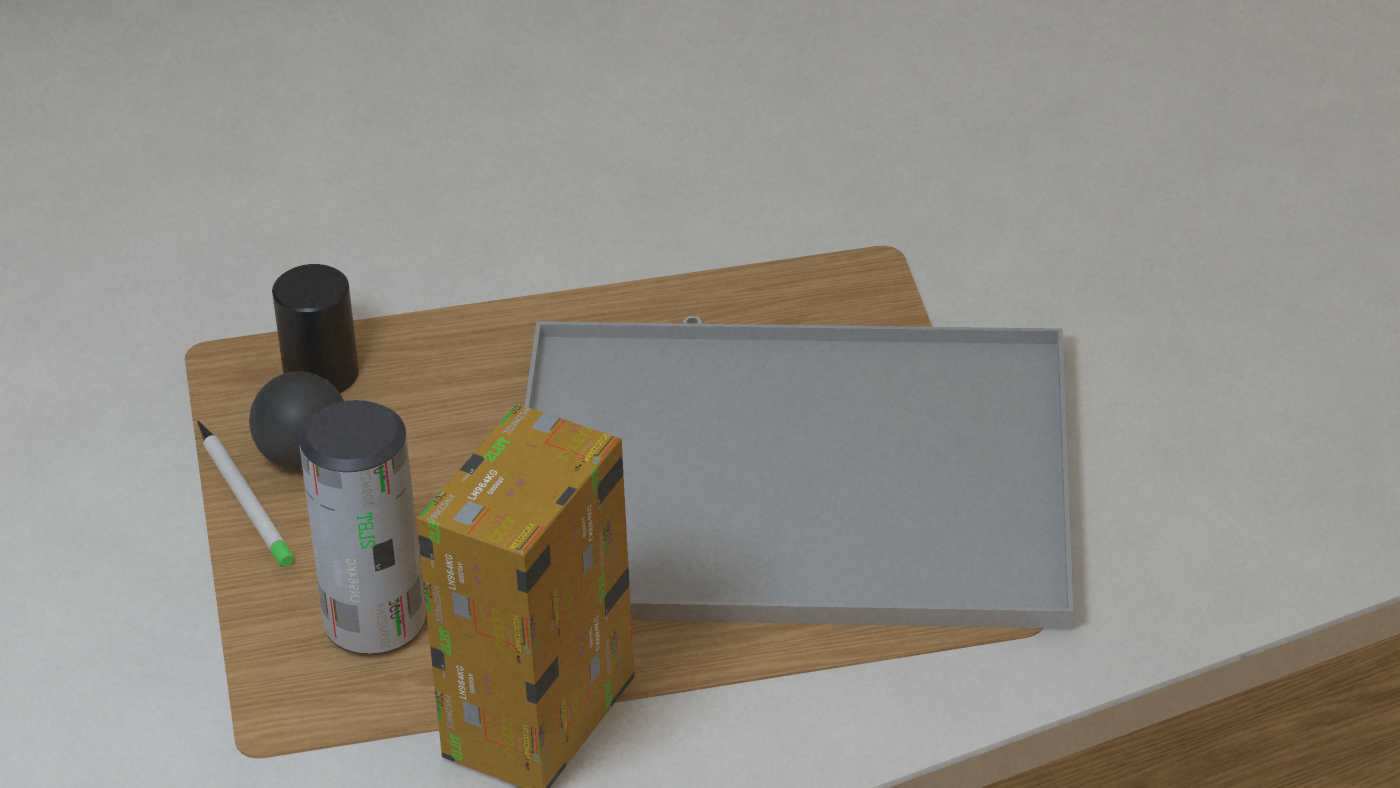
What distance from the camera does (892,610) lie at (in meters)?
1.82

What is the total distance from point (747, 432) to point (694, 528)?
0.271 ft

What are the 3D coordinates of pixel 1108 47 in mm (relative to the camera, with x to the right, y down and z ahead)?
(257, -218, 2221)

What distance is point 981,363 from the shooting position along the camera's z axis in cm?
198.1

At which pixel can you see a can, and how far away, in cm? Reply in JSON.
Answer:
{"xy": [363, 526], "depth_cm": 175.8}

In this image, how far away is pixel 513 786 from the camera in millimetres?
1749

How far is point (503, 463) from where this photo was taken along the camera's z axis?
5.529ft

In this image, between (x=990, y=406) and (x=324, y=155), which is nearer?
(x=990, y=406)

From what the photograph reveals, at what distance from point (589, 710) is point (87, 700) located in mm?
261

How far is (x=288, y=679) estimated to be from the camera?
1.81 metres

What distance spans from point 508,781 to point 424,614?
0.12m

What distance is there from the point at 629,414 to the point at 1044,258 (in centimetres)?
27.7

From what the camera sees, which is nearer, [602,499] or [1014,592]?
[602,499]

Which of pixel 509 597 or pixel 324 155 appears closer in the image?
pixel 509 597

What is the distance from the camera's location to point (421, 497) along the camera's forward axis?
6.274 ft

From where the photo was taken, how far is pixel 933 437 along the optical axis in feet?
6.34

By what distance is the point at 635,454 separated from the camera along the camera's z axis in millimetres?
1930

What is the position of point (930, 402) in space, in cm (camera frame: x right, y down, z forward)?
(12.8, 0.5, 195.7)

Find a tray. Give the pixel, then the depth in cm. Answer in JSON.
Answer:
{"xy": [829, 468], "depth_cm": 191.7}
